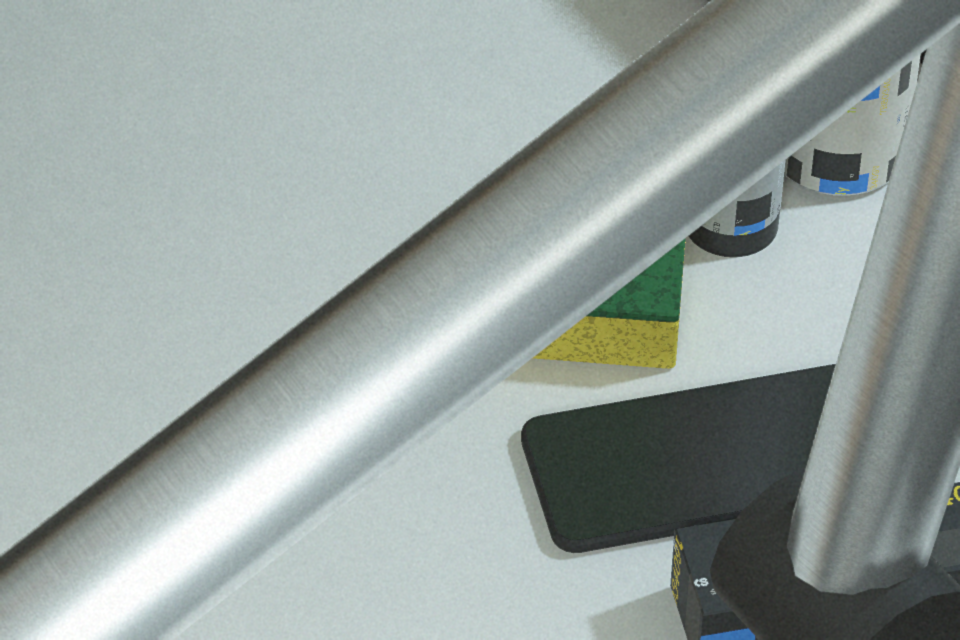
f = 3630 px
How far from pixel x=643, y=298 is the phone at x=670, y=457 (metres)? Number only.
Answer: 0.07
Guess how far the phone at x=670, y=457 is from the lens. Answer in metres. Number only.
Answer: 1.59
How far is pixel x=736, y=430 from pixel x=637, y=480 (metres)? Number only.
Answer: 0.05
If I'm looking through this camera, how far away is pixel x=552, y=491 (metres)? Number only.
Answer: 1.57
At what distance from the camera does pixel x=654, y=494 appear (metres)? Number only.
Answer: 1.57
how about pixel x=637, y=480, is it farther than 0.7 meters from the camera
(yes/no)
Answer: yes
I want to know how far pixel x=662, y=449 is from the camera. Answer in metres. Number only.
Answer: 1.59
